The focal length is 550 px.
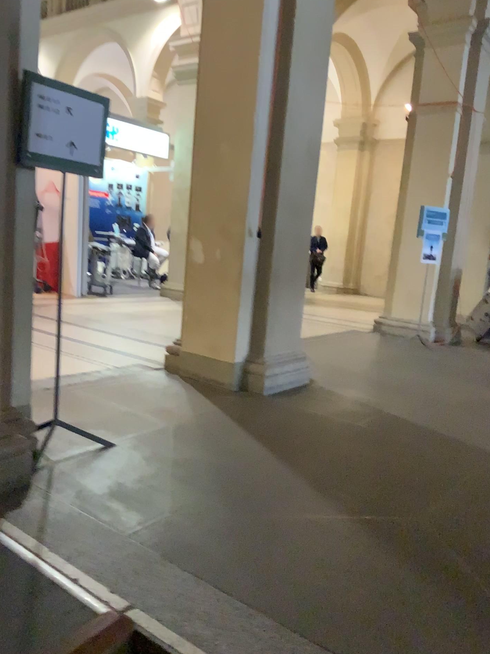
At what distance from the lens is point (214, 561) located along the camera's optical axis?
2.01 meters

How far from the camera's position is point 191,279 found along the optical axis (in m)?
4.48

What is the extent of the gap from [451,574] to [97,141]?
98.6 inches

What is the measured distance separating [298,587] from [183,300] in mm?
3026

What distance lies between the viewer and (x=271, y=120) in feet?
13.5

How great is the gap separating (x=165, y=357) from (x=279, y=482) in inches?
90.4

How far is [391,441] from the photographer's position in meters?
3.47

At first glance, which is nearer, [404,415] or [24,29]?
[24,29]

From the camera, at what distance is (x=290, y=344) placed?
4.66 metres

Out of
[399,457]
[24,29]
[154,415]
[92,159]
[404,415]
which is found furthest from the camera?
[404,415]

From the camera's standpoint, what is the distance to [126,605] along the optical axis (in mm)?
1717

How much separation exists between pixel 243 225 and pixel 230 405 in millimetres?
1346

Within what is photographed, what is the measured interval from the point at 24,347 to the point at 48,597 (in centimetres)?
133

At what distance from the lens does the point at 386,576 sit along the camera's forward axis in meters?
2.01

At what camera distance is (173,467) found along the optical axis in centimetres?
280

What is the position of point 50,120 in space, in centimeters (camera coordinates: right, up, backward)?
(-90, 96, -257)

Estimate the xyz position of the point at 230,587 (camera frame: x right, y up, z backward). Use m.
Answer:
(-0.05, -0.88, -1.86)

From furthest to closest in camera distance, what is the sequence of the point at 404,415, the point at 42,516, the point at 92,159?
1. the point at 404,415
2. the point at 92,159
3. the point at 42,516

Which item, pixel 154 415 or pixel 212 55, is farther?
pixel 212 55

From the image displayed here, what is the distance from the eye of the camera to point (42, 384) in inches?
152

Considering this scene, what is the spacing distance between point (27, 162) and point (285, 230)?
226 cm

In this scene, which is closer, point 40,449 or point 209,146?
point 40,449

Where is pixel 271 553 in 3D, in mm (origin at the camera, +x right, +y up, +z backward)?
(103, -856, -2094)
